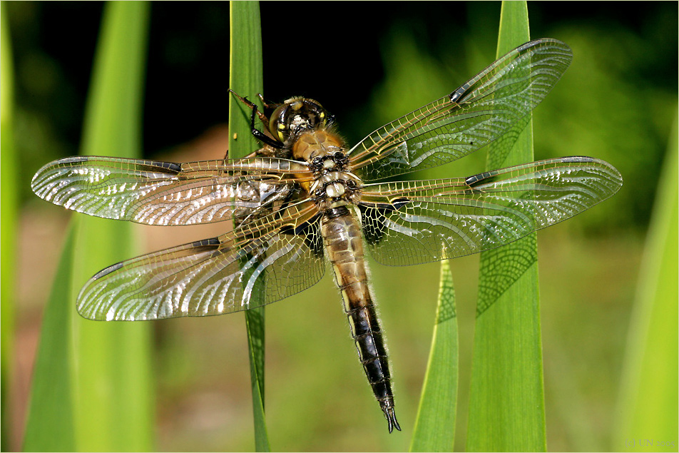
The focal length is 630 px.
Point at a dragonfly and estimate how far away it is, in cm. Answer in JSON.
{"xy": [331, 205], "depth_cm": 8.3}
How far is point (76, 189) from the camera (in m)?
0.08
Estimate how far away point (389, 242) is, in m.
0.09
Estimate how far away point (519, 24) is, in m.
0.07
